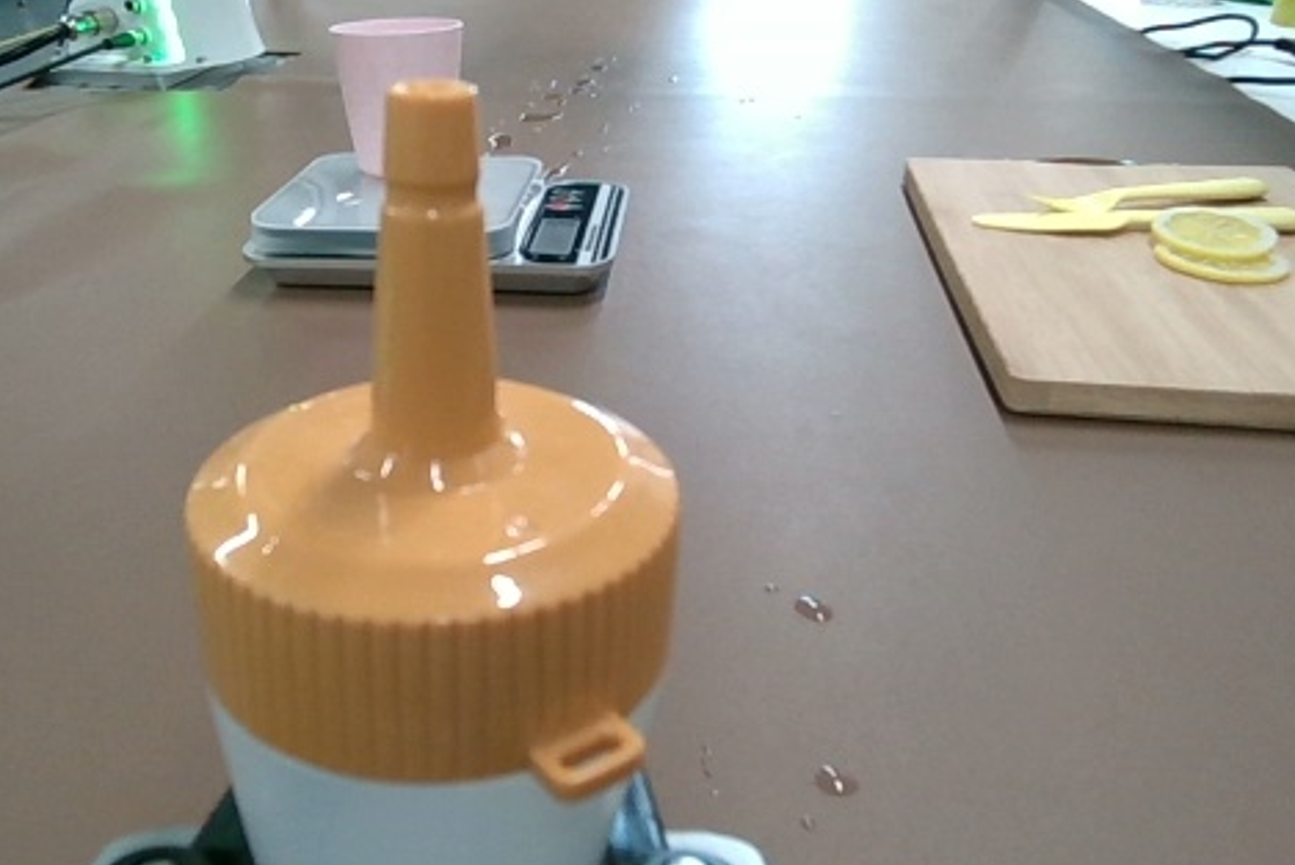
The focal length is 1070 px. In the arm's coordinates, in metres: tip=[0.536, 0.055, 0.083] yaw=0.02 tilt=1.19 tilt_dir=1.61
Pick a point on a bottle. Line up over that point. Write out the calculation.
Bottle: pixel (432, 811)
Where the gripper would land: below the picture
Error right in the picture ~ 0.003 m
Error up in the picture ~ -0.047 m, after correcting for the viewing angle (in raw pixels, the point is above the landing spot)
Picture right, in the arm's axes = (cos(yaw), sin(yaw)) = (cos(0.02), sin(0.02)) = (1.000, 0.020)
Picture up, in the arm's axes = (-sin(yaw), cos(yaw)) = (-0.020, 1.000)
Move = error right * picture right + error up * picture up = 0.003 * (1.000, 0.020) + (-0.047) * (-0.020, 1.000) = (0.004, -0.047) m
Target = tip + move = (0.536, 0.055) + (0.004, -0.047) = (0.540, 0.008) m
Distance to move = sqrt(0.004**2 + (-0.047)**2) = 0.047 m
Lined up before moving (within 0.02 m)? 0.047 >= 0.02, so no
